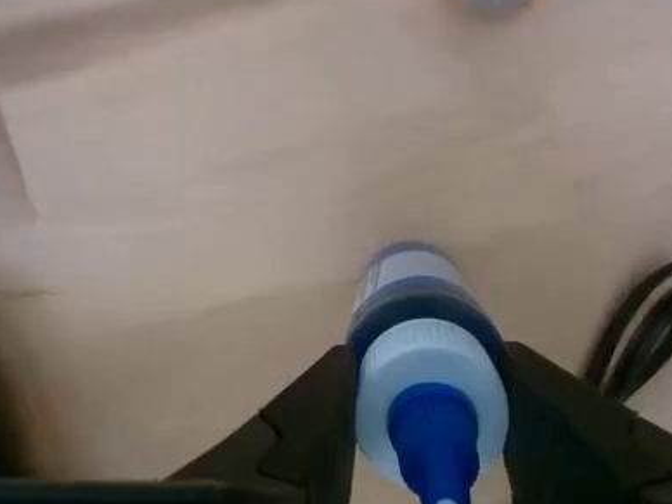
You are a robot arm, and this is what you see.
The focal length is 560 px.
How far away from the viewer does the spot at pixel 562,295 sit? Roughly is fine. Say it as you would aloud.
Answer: one hundred ninety-eight millimetres
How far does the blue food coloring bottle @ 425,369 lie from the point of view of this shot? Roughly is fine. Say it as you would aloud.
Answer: eighty-six millimetres
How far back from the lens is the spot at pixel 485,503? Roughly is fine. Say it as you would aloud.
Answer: eighty-one millimetres
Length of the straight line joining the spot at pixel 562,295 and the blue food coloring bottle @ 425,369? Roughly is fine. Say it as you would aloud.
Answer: one hundred thirty millimetres
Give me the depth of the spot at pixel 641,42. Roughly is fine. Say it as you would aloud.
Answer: one hundred eighty-three millimetres
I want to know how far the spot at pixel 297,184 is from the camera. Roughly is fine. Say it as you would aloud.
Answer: one hundred ninety-eight millimetres
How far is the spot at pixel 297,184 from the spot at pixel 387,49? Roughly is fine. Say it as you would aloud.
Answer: fifty-four millimetres
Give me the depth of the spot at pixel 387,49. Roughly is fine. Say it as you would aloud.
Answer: one hundred eighty-nine millimetres
